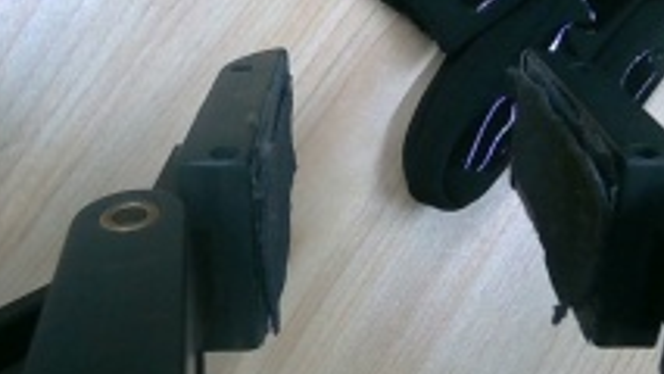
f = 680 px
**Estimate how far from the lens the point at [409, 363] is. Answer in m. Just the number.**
0.163

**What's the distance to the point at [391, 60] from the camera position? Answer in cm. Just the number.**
16.6

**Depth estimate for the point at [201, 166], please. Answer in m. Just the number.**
0.079

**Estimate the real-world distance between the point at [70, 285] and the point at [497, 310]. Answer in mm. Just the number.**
120

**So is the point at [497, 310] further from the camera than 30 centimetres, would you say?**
no

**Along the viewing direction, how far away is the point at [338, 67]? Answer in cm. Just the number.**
16.4

